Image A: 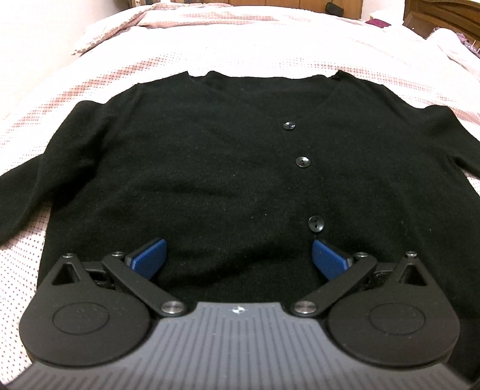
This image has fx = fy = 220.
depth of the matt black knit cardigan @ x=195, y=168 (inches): 6.9
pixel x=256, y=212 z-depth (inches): 5.8
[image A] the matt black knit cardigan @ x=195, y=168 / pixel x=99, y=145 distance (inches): 4.3
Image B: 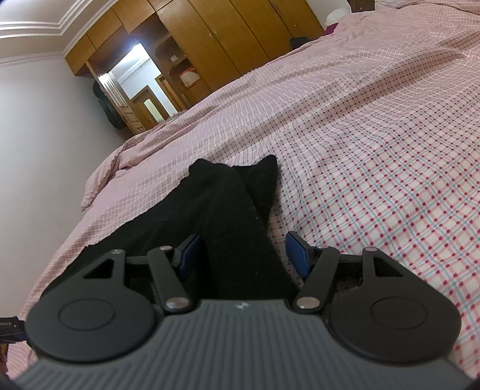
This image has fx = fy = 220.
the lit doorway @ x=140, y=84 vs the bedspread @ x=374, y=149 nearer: bedspread
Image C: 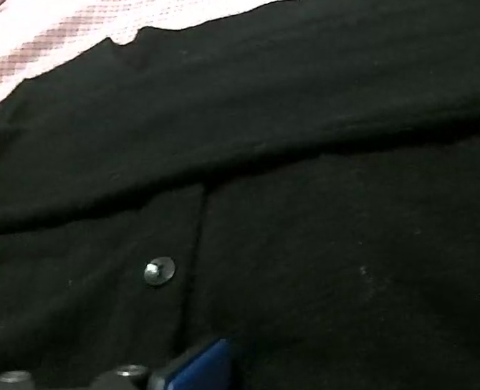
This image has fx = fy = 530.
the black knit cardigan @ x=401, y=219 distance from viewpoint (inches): 7.0
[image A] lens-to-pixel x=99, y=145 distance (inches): 7.5
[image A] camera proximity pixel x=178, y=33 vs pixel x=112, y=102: pixel x=112, y=102
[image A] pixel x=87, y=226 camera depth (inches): 5.4
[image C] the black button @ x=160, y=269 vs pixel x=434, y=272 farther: black button @ x=160, y=269
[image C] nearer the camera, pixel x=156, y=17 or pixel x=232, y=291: pixel x=232, y=291
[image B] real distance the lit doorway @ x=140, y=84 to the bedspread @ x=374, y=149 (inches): 153.4
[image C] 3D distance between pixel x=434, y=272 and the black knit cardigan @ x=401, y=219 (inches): 1.0
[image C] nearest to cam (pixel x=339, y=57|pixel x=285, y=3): pixel x=339, y=57
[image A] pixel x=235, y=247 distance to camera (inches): 5.1
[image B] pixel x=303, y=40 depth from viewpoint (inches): 87.1
